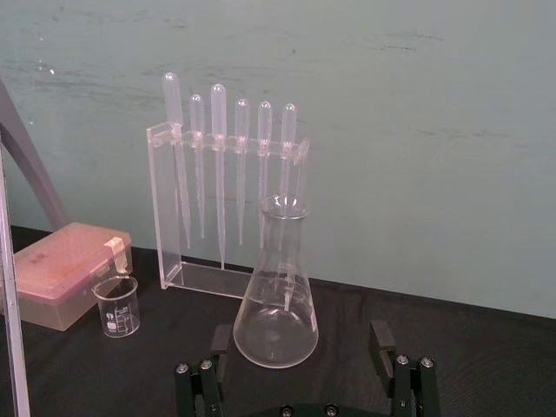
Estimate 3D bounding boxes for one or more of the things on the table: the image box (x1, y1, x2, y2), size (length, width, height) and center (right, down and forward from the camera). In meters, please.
glass erlenmeyer flask: [234, 195, 318, 368]; [0.060, 0.058, 0.149]; [0.001, 0.074, 0.302] m

